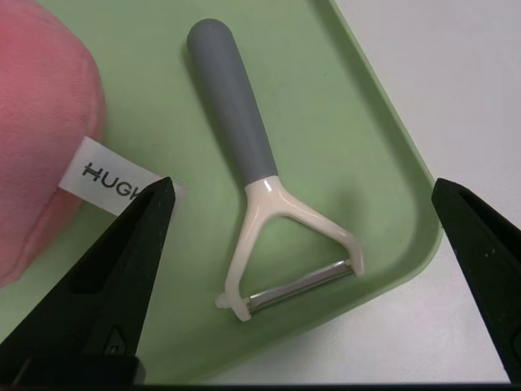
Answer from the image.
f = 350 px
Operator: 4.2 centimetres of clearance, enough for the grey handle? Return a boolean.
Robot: true
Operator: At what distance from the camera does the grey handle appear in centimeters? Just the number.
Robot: 16.6
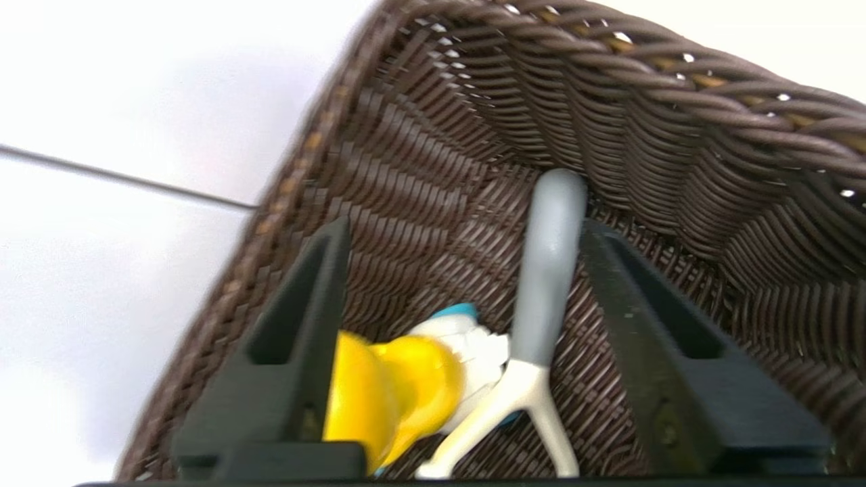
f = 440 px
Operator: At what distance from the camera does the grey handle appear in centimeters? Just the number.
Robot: 18.6
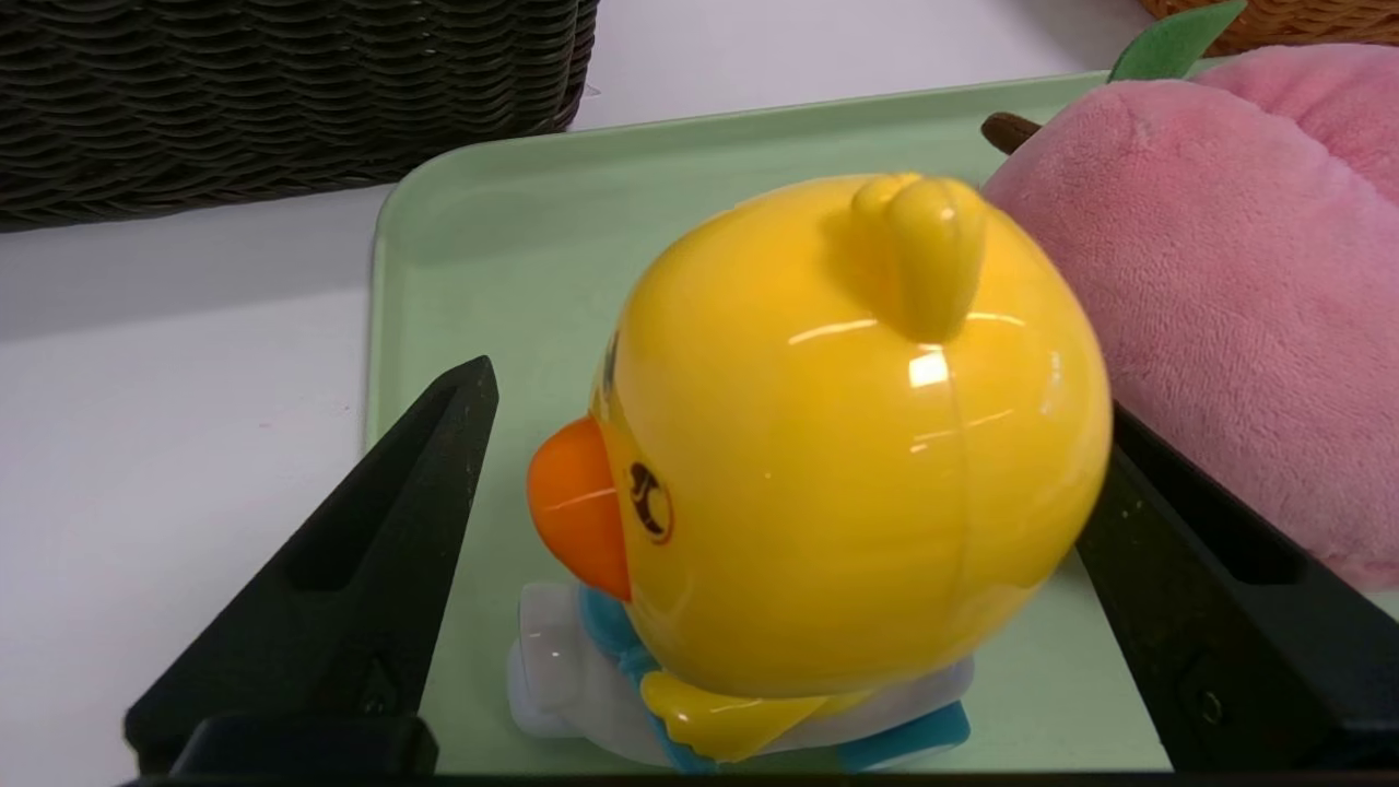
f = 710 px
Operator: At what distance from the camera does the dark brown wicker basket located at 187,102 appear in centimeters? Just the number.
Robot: 19.7
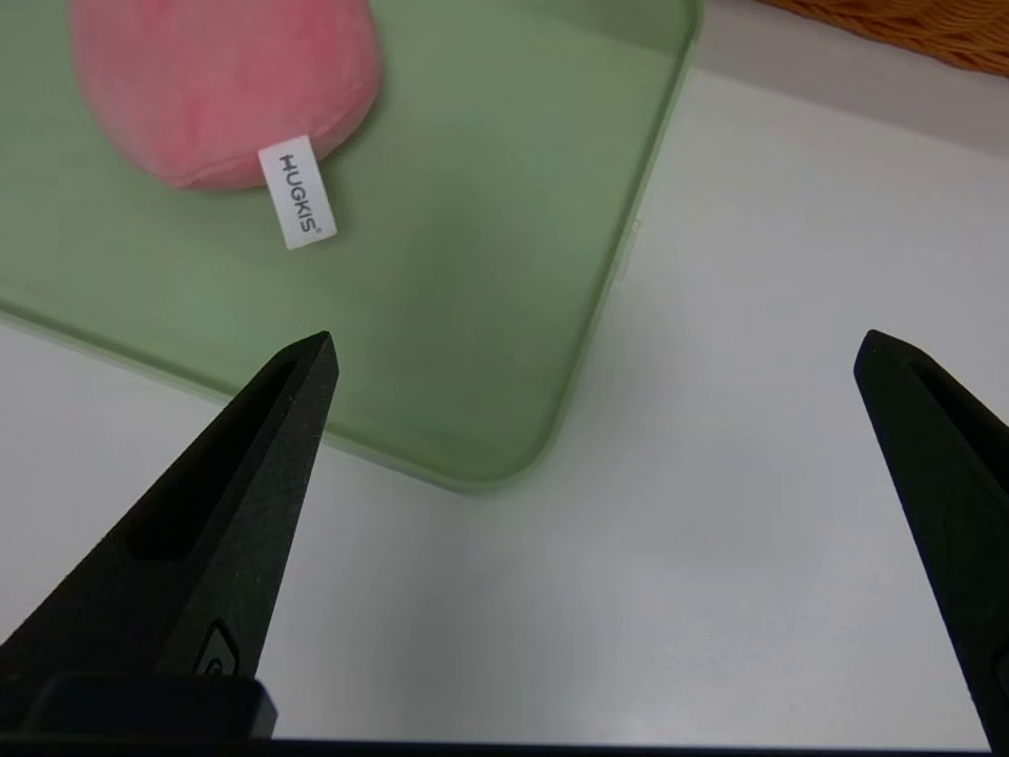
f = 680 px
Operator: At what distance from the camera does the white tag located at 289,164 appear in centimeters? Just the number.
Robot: 26.3
